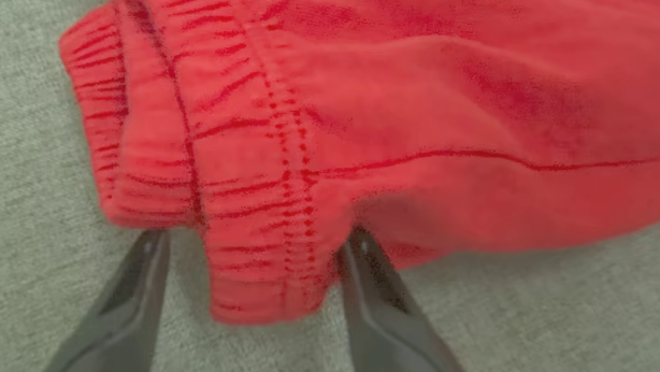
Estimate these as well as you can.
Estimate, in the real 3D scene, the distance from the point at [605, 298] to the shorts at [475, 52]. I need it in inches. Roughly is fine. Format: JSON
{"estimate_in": 3}
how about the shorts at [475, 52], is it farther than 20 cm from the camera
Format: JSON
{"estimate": false}
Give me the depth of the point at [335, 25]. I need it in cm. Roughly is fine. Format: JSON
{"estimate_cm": 11}
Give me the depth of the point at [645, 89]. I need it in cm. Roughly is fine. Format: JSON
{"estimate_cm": 13}
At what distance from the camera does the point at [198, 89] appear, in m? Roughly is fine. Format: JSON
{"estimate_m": 0.09}
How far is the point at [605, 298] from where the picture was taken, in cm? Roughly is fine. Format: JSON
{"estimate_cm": 14}
